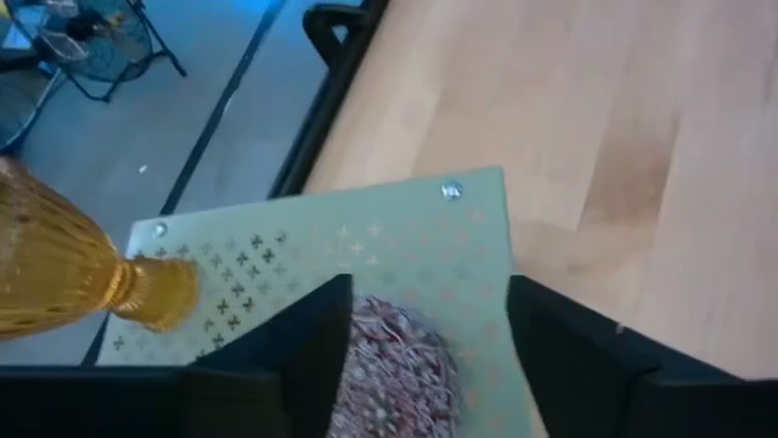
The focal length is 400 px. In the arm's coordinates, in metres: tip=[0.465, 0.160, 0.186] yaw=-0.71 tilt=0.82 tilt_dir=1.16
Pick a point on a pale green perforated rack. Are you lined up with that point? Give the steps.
Pale green perforated rack: at (364, 248)
Spot straight below the gripper: (459, 323)
Error right in the picture ≈ -0.041 m
Error up in the picture ≈ 0.035 m
Picture right, in the arm's axes = (cos(yaw), sin(yaw)) = (cos(-0.71), sin(-0.71)) = (0.758, -0.652)
Picture up, in the arm's axes = (-sin(yaw), cos(yaw)) = (0.652, 0.758)
Move = error right × picture right + error up × picture up = -0.041 × (0.758, -0.652) + 0.035 × (0.652, 0.758) = (-0.008, 0.053) m
New position = tip + move = (0.465, 0.160) + (-0.008, 0.053) = (0.457, 0.213) m
Distance to move = √((-0.008)² + 0.053²) = 0.054 m
Lined up (within 0.02 m)? 0.054 ≥ 0.02, so no
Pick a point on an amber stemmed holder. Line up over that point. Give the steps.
Amber stemmed holder: at (61, 268)
Spot straight below the gripper: (459, 323)
Error right in the picture ≈ -0.134 m
Error up in the picture ≈ 0.016 m
Picture right, in the arm's axes = (cos(yaw), sin(yaw)) = (cos(-0.71), sin(-0.71)) = (0.758, -0.652)
Picture up, in the arm's axes = (-sin(yaw), cos(yaw)) = (0.652, 0.758)
Move = error right × picture right + error up × picture up = -0.134 × (0.758, -0.652) + 0.016 × (0.652, 0.758) = (-0.091, 0.099) m
New position = tip + move = (0.465, 0.160) + (-0.091, 0.099) = (0.374, 0.259) m
Distance to move = √((-0.091)² + 0.099²) = 0.134 m
Lined up before moving (within 0.02 m)? 0.134 ≥ 0.02, so no
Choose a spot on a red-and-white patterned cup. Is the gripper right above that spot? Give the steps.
Red-and-white patterned cup: at (395, 358)
Spot straight below the gripper: (459, 323)
Error right in the picture ≈ -0.026 m
Error up in the picture ≈ -0.013 m
Picture right, in the arm's axes = (cos(yaw), sin(yaw)) = (cos(-0.71), sin(-0.71)) = (0.758, -0.652)
Picture up, in the arm's axes = (-sin(yaw), cos(yaw)) = (0.652, 0.758)
Move = error right × picture right + error up × picture up = -0.026 × (0.758, -0.652) + (-0.013) × (0.652, 0.758) = (-0.028, 0.007) m
New position = tip + move = (0.465, 0.160) + (-0.028, 0.007) = (0.437, 0.167) m
Distance to move = √((-0.028)² + 0.007²) = 0.029 m
Lined up (within 0.02 m)? 0.029 ≥ 0.02, so no
